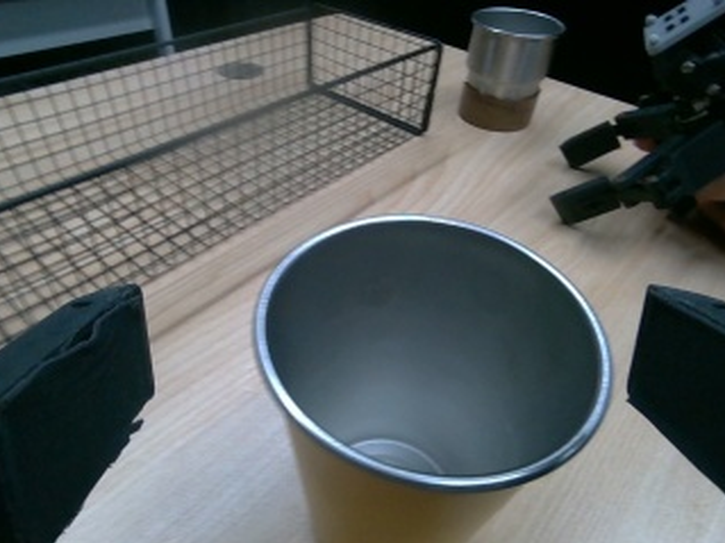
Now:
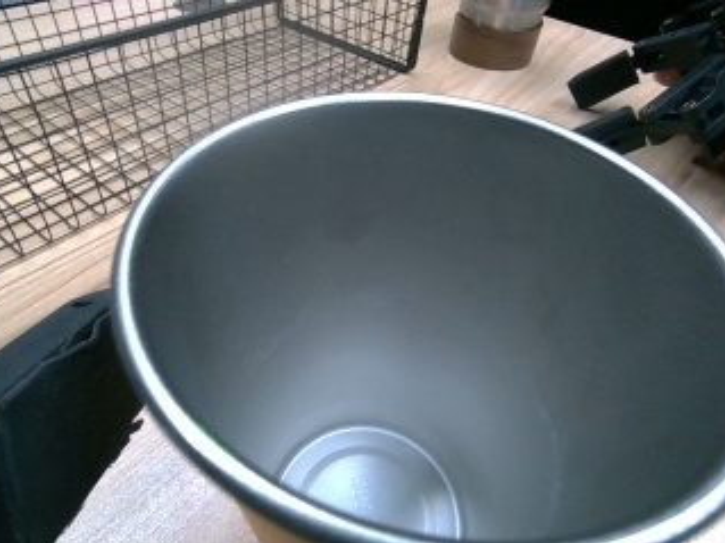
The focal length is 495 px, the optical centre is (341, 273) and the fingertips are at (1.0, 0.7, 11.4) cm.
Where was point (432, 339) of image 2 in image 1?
[434, 372]
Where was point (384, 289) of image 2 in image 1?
[400, 337]
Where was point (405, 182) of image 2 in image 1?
[415, 267]
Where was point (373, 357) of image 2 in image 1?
[392, 385]
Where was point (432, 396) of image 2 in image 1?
[435, 414]
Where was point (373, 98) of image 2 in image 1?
[395, 217]
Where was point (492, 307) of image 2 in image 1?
[474, 351]
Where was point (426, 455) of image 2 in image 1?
[430, 459]
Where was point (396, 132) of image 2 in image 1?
[409, 237]
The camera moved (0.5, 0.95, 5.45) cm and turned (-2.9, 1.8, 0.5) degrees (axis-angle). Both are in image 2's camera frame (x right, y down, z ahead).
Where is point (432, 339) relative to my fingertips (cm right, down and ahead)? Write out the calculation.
Same point in image 1: (434, 372)
Lens distortion: small
Corrected for the turn = (434, 372) rotated by (2.9, -1.8, -0.5) degrees = (418, 345)
Disparity in x = 418 − 432 = -14 px
Pixels from centre = 418 − 341 = 77 px
Depth = (focal length × move right − pixels from centre × move ahead) / disparity = (495 × 0.5 − 77 × 5.45) / (-14) = (247.5 − 419.65) / (-14) = -172.15 / (-14) = 12.3 cm
Right of the camera = (x − centre x) × depth / focal length = (432 − 341) × 12.3 / 495 = 2.3 cm
Down from the camera = (y − centre y) × depth / focal length = (339 − 273) × 12.3 / 495 = 1.6 cm
From the fingertips = (right, down, depth) − fingertips = (2.3, 1.6, 12.3) − (1.0, 0.7, 11.4) = (1.3, 0.9, 0.9) cm
Is that point where the fingertips would close? maybe
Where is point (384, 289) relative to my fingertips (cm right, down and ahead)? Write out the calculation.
Same point in image 1: (400, 337)
Lens distortion: small
Corrected for the turn = (400, 337) rotated by (2.9, -1.8, -0.5) degrees = (384, 311)
Disparity in y = 311 − 289 = 22 px
Pixels from centre = 311 − 273 = 38 px
Depth = (focal length × move down − pixels from centre × move ahead) / disparity = (495 × 0.95 − 38 × 5.45) / 22 = (470.25 − 207.1) / 22 = 263.15 / 22 = 12.0 cm
Right of the camera = (x − centre x) × depth / focal length = (384 − 341) × 12.0 / 495 = 1.0 cm
Down from the camera = (y − centre y) × depth / focal length = (289 − 273) × 12.0 / 495 = 0.4 cm
From the fingertips = (right, down, depth) − fingertips = (1.0, 0.4, 12.0) − (1.0, 0.7, 11.4) = (0.0, -0.3, 0.6) cm
Is that point where the fingertips would close? maybe
